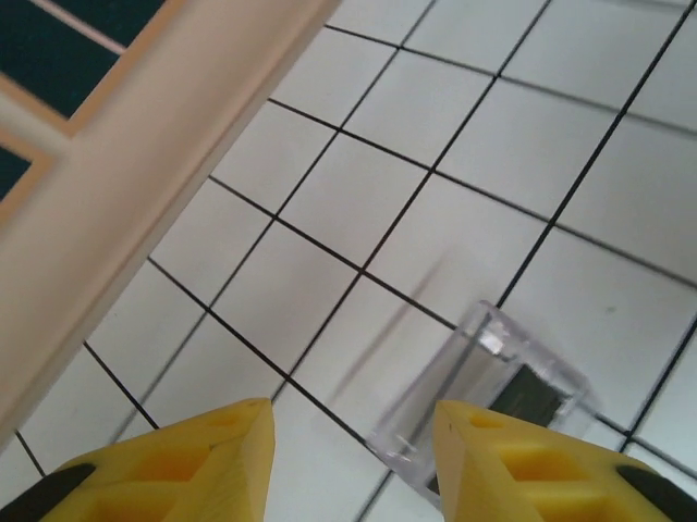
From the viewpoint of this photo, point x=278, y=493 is 30 cm away.
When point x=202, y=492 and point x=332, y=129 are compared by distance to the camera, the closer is point x=202, y=492.
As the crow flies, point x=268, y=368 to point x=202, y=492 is 29 cm.
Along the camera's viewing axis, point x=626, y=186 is 29 cm out.
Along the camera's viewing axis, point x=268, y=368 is 34 cm out.
